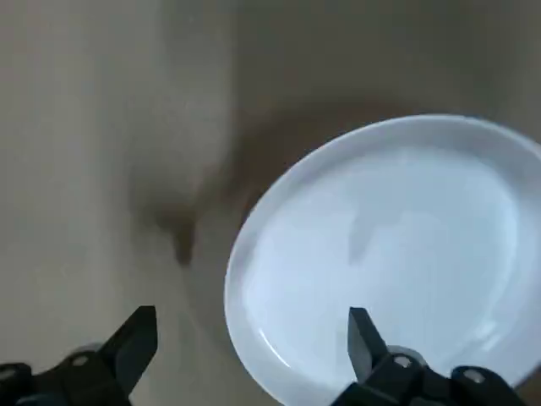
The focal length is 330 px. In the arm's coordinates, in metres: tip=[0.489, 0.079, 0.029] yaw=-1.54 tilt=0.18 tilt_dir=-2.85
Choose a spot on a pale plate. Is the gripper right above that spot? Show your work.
Pale plate: at (408, 220)
Going straight down, the gripper lands at: (255, 287)
Error right in the image ≈ 0.083 m
Error up in the image ≈ 0.035 m
Image right, in the arm's axes = (cos(yaw), sin(yaw)) = (cos(-1.54), sin(-1.54)) = (0.031, -1.000)
Image up, in the arm's axes = (-sin(yaw), cos(yaw)) = (1.000, 0.031)
Move = error right × image right + error up × image up = 0.083 × (0.031, -1.000) + 0.035 × (1.000, 0.031) = (0.038, -0.082) m
New position = tip + move = (0.489, 0.079) + (0.038, -0.082) = (0.527, -0.003) m
Length of the move = √(0.038² + (-0.082)²) = 0.090 m
Lined up (within 0.02 m)? 0.090 ≥ 0.02, so no
